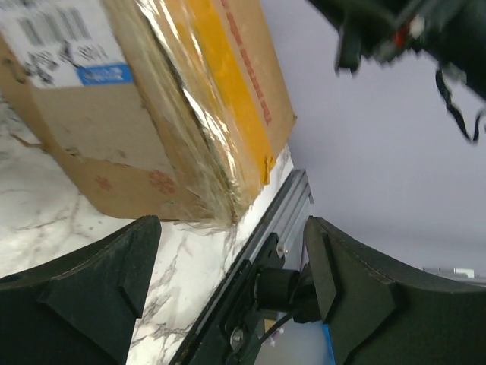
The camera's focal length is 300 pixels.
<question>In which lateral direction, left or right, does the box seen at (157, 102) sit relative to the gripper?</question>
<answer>left</answer>
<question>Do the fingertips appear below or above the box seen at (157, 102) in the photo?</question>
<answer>below</answer>
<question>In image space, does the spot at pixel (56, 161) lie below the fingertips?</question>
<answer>no</answer>
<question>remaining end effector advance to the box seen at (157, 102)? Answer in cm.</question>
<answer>4.2 centimeters</answer>
